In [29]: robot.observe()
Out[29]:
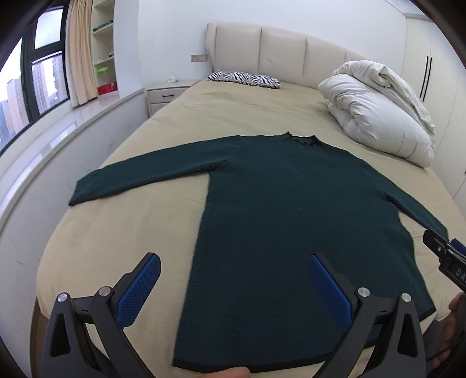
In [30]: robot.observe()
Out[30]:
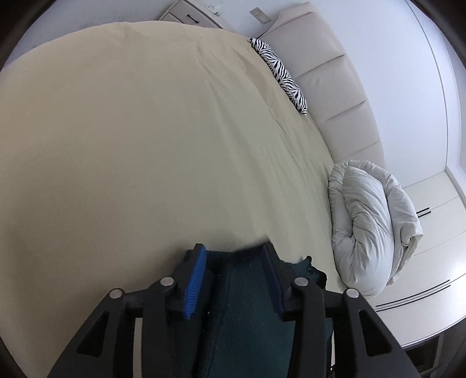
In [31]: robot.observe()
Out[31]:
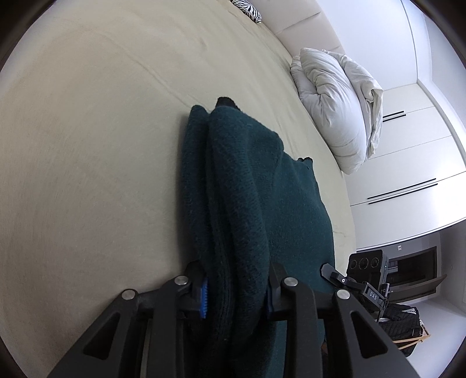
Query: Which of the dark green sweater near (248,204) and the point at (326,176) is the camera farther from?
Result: The point at (326,176)
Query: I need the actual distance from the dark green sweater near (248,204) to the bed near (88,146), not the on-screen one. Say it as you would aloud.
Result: Nine centimetres
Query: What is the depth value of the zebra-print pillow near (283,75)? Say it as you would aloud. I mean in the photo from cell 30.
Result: Eighty-six centimetres
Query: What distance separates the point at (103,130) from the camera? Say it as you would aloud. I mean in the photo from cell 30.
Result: Eleven centimetres
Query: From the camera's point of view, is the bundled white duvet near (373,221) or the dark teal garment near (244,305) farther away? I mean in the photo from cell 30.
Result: The bundled white duvet
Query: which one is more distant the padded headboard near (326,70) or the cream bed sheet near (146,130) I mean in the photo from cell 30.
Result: The padded headboard
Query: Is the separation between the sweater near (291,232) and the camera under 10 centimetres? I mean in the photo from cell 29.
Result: No
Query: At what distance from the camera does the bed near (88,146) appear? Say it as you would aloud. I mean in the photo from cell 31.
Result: Six centimetres
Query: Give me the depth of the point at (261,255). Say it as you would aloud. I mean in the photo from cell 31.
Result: Eight centimetres
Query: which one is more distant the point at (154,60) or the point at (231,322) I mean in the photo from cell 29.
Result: The point at (154,60)
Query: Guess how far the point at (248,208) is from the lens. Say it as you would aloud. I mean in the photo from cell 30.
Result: Twenty-two centimetres
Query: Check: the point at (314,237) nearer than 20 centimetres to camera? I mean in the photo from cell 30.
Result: No
